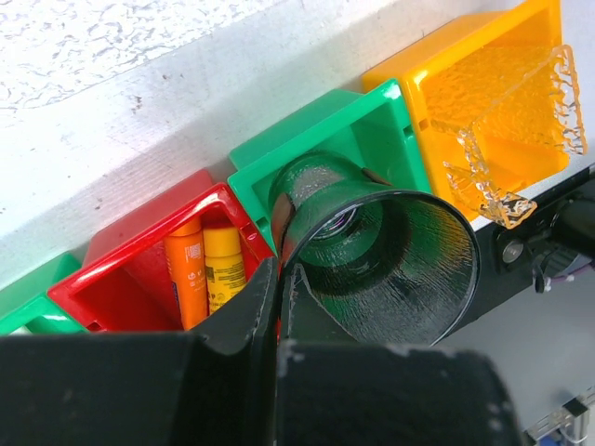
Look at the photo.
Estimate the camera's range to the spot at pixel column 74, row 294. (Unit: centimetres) That's 21.0 cm.
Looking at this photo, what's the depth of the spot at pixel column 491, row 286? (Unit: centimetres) It's roughly 46.0 cm from the lens.
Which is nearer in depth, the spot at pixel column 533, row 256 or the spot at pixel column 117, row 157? That's the spot at pixel column 117, row 157.
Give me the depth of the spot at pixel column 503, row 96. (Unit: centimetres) Somewhere near 24.0 cm.
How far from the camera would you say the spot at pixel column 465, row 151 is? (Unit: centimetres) The spot at pixel column 465, row 151 sits about 24.3 cm away.
